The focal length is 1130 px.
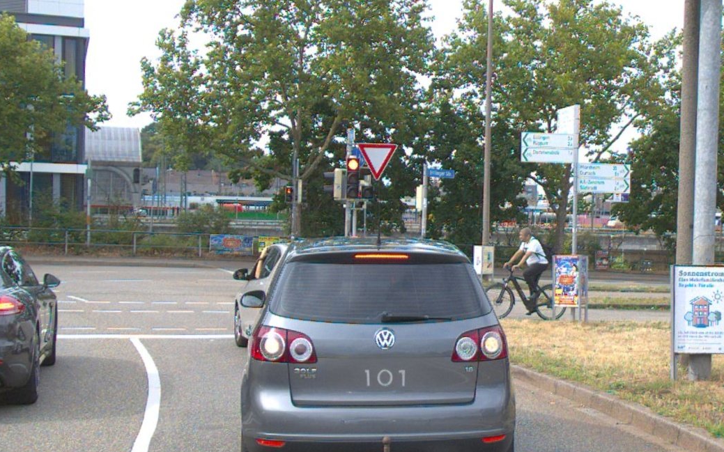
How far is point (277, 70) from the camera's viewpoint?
4409 cm

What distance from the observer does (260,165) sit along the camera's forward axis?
49.2 meters

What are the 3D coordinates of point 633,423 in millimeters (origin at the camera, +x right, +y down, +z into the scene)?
(2352, 1637, 9589)

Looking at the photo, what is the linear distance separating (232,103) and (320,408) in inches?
1597

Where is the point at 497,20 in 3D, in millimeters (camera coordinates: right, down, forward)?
(5929, -8561, 49086)

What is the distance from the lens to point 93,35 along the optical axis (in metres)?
63.2

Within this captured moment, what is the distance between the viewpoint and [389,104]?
4384 cm

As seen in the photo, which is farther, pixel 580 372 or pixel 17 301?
pixel 580 372

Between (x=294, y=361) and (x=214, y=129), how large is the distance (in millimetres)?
38462

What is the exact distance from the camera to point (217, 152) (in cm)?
4472

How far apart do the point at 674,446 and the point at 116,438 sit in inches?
171

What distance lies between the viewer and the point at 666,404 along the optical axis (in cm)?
952

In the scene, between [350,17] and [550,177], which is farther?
[550,177]

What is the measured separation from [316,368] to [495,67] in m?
39.7

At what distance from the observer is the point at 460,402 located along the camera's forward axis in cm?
664

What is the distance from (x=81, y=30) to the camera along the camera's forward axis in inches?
2491

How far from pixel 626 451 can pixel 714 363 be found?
14.8 ft

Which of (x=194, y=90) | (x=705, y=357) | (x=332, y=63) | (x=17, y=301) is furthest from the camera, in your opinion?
(x=194, y=90)

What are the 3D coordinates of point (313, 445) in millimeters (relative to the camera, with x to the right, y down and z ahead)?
(-275, 1211, 6555)

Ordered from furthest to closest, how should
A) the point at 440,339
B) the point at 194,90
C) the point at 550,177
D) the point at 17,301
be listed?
the point at 550,177
the point at 194,90
the point at 17,301
the point at 440,339

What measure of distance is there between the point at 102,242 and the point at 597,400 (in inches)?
1431

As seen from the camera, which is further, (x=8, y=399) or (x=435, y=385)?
(x=8, y=399)

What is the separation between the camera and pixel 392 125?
4441 cm
